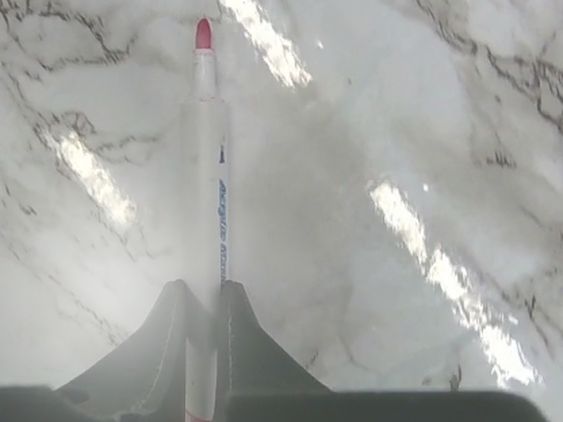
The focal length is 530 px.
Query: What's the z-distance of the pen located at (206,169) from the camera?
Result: roughly 142 millimetres
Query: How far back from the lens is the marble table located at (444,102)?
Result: roughly 145 millimetres
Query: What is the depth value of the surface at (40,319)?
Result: roughly 151 millimetres
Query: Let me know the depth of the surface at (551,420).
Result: roughly 159 millimetres
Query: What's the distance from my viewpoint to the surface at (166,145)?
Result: roughly 144 millimetres
